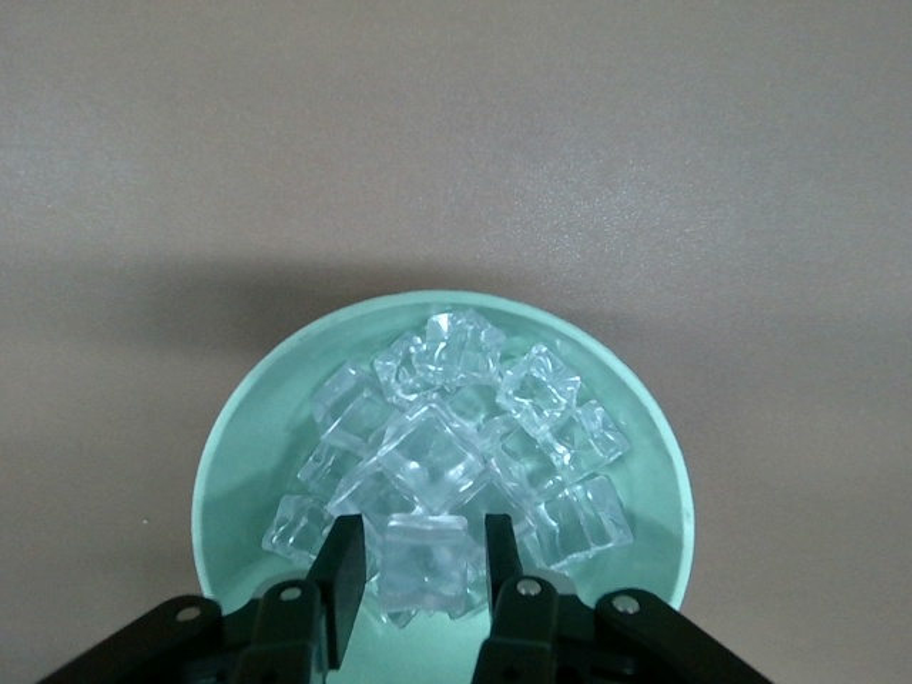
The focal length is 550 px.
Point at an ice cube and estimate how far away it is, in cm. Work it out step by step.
Location: (458, 355)
Endpoints: (425, 342), (500, 355)
Size in pixels = √((500 - 425)² + (355 - 342)²) = 76 px
True size ≈ 2.2 cm
Depth = focal length × true size / size in pixels = 550 × 2.2 / 76 = 15.9 cm
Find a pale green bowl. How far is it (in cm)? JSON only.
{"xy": [261, 438], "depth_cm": 16.3}
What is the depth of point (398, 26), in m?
0.180
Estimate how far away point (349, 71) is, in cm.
18.2
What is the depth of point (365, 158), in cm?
18.6
